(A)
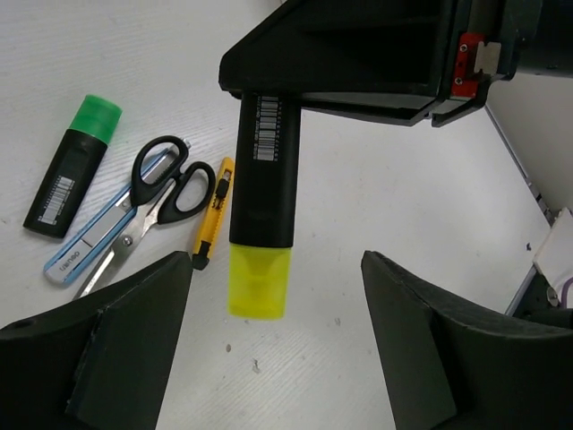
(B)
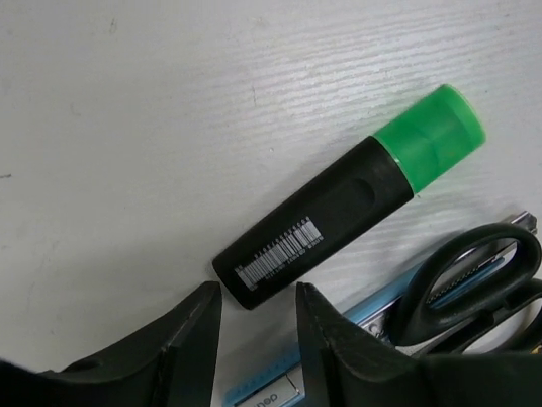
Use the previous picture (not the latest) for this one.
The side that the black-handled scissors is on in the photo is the left.
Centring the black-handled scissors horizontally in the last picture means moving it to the left.
